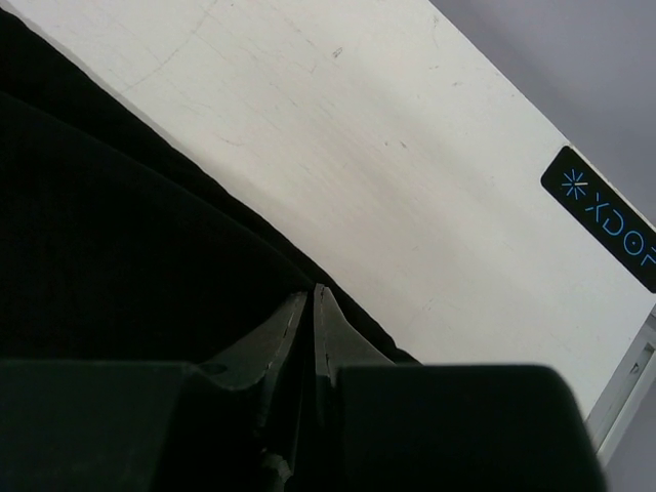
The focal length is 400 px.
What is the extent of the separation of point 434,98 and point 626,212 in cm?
14.9

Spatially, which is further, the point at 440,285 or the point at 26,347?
the point at 440,285

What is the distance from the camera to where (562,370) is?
24.0 centimetres

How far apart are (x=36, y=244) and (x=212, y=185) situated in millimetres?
83

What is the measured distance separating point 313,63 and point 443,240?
12.4cm

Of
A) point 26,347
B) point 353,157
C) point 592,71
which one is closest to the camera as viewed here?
point 26,347

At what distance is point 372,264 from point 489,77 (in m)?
0.139

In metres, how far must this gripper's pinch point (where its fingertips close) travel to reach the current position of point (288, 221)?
0.073

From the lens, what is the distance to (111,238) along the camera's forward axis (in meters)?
0.184

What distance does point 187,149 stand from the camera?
0.675 feet

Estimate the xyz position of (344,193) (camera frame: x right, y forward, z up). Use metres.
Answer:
(0.009, 0.221, 0.032)

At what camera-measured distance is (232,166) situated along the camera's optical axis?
0.688 ft

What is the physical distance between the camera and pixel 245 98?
0.214 metres

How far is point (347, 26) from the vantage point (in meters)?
0.229

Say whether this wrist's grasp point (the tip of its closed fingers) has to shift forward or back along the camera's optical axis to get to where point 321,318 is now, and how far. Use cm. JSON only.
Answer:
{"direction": "back", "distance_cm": 4.1}

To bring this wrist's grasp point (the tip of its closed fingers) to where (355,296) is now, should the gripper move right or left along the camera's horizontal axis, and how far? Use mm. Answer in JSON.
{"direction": "right", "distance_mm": 21}

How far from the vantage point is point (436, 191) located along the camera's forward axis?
0.762 feet

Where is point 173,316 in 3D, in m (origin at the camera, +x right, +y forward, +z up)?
(-0.073, 0.189, -0.030)

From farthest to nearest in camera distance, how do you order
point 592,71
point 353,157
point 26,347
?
point 592,71, point 353,157, point 26,347

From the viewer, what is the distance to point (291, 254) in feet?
0.689

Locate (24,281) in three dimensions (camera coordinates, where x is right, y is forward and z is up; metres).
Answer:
(-0.136, 0.177, -0.013)

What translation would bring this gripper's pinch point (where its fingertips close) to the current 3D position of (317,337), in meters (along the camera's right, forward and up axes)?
(0.004, -0.055, -0.004)

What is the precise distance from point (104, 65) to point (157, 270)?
0.357ft

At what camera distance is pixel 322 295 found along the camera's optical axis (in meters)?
0.132

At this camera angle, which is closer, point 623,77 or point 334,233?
point 334,233

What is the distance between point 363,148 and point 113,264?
5.56 inches
